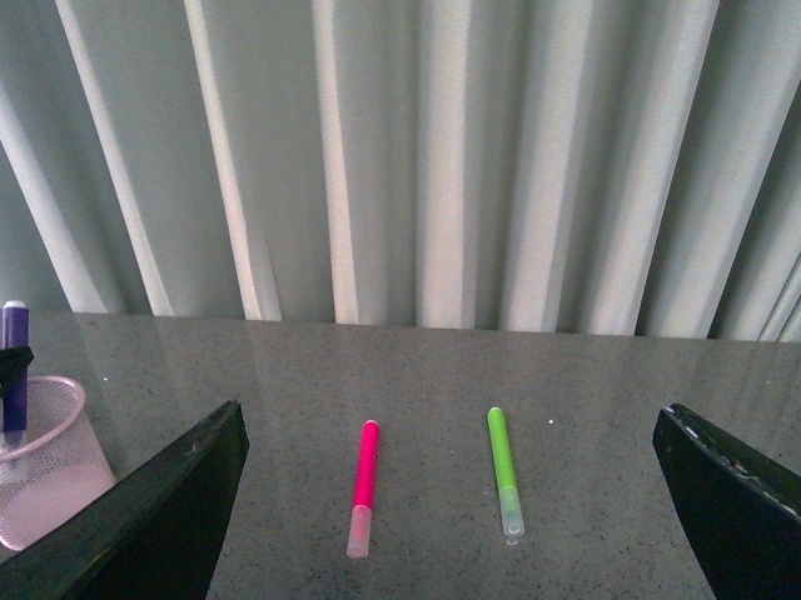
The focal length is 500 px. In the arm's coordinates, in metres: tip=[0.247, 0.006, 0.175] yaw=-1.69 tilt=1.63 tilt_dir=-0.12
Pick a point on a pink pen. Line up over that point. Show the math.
Pink pen: pixel (371, 434)
Spot straight below the gripper: below the picture
Gap right in the picture ≈ -0.044 m
Gap up in the picture ≈ 0.273 m
Picture right, in the arm's axes = (cos(yaw), sin(yaw)) = (cos(-1.69), sin(-1.69)) = (-0.119, -0.993)
Picture up, in the arm's axes = (-sin(yaw), cos(yaw)) = (0.993, -0.119)
Move = gap right × picture right + gap up × picture up = -0.044 × (-0.119, -0.993) + 0.273 × (0.993, -0.119) = (0.276, 0.011) m
New position = tip + move = (0.247, 0.006) + (0.276, 0.011) = (0.523, 0.017) m
Distance to move = √(0.276² + 0.011²) = 0.276 m
Lined up before the move (within 0.02 m)? 0.276 ≥ 0.02, so no
